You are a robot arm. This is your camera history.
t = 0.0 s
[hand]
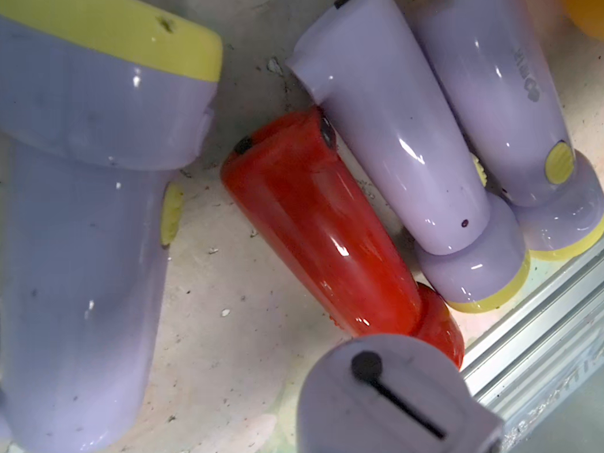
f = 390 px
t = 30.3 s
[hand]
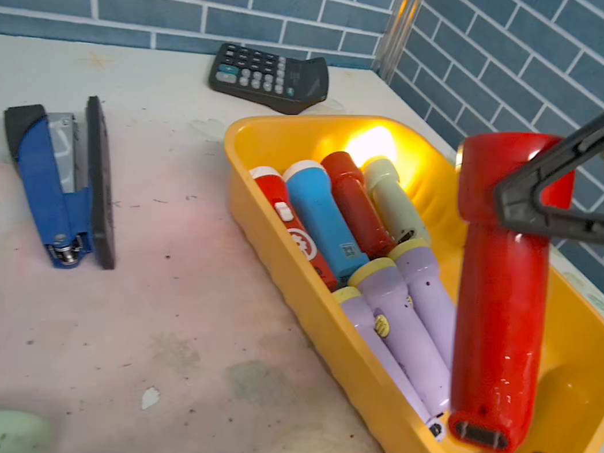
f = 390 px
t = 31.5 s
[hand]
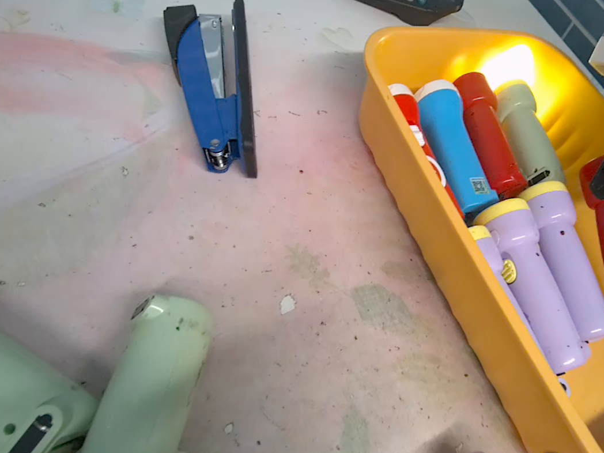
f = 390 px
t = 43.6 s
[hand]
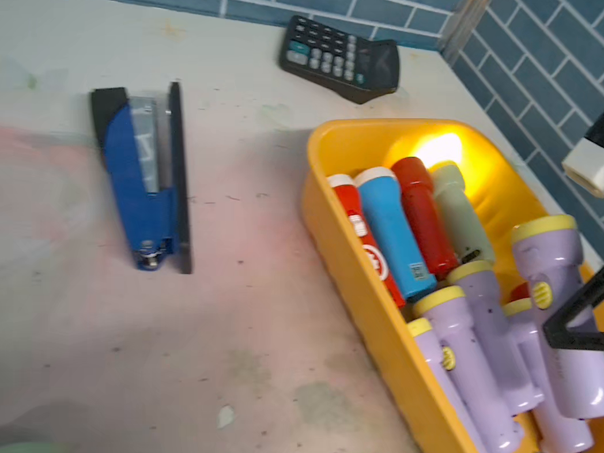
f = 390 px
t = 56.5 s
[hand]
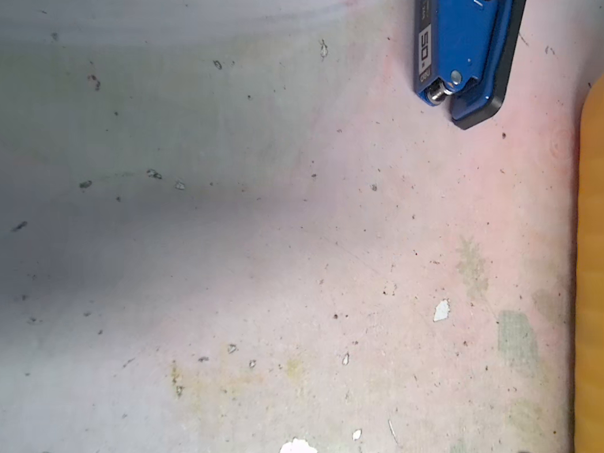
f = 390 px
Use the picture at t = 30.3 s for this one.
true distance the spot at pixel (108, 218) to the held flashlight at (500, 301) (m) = 0.272
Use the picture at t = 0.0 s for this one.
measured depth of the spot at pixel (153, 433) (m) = 0.174
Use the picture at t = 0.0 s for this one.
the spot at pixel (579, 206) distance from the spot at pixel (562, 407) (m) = 0.232
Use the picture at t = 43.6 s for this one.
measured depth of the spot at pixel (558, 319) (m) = 0.212
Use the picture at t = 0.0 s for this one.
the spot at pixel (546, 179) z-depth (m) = 0.137
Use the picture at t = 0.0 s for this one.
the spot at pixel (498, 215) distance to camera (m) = 0.138
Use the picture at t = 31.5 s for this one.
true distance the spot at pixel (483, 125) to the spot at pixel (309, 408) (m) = 0.250
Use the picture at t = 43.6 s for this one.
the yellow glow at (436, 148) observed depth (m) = 0.397
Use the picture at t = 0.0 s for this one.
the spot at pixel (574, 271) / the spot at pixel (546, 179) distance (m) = 0.128
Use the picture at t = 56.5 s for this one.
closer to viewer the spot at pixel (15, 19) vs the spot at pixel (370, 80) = spot at pixel (15, 19)
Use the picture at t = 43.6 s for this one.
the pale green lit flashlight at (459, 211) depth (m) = 0.360
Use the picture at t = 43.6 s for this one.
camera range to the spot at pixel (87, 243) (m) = 0.288
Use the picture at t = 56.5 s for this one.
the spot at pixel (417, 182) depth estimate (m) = 0.195
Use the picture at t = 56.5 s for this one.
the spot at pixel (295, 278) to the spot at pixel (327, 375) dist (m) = 0.045
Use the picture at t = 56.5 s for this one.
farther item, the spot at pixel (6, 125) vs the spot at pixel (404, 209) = spot at pixel (404, 209)
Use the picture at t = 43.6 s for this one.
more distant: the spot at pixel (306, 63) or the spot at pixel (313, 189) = spot at pixel (306, 63)
